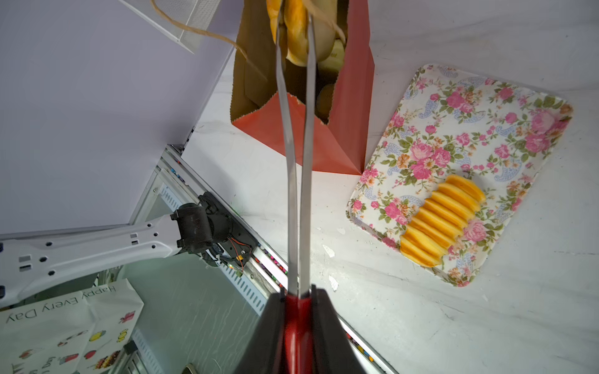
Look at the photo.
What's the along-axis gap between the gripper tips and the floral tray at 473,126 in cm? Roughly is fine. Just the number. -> 29
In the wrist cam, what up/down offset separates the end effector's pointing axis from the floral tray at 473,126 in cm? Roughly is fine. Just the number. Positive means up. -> 1
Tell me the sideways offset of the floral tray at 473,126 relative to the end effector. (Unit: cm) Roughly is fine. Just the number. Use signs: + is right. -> 29
